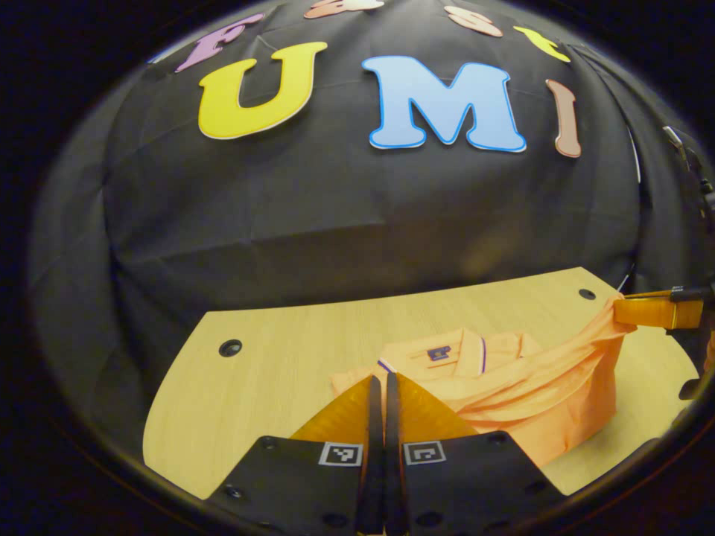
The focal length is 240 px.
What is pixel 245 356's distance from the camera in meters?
0.405

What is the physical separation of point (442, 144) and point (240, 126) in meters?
0.434

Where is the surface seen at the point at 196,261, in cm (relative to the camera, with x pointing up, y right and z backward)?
(2.2, -42.5, -52.2)

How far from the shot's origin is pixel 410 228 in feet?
1.627

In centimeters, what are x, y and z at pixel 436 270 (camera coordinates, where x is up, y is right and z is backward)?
(-0.7, 19.0, -55.4)

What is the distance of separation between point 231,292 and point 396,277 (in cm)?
43.0

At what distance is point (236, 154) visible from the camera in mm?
415

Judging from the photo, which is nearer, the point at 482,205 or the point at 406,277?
the point at 482,205

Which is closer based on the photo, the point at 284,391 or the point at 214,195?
the point at 284,391

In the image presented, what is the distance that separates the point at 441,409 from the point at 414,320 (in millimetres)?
382

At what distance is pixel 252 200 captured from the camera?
1.517 ft

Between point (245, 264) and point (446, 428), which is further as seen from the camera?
point (245, 264)

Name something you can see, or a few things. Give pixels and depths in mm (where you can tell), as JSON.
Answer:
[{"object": "wooden table", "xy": [263, 380], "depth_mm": 345}, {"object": "dark-trimmed collar", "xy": [442, 356], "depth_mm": 346}, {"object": "orange polo shirt", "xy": [531, 387]}, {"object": "black cloth wall", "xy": [352, 216], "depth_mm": 481}]

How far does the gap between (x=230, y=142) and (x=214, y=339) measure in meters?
0.497

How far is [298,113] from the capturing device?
0.379 meters

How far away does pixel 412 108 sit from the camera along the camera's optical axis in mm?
364

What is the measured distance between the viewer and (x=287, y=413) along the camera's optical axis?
278 mm

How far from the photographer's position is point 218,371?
36.2 centimetres
